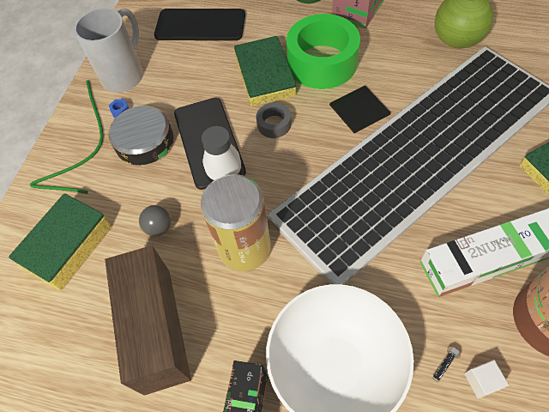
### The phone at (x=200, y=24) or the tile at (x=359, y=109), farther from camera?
phone

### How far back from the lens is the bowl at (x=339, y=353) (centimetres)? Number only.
53.3

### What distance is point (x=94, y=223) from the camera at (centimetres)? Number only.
59.8

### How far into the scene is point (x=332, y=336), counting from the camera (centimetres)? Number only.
54.2

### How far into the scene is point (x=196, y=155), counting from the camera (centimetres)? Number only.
67.2

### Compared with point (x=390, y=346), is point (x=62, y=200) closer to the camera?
no

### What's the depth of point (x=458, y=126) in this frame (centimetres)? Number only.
65.8

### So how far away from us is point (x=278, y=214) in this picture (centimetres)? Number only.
60.9

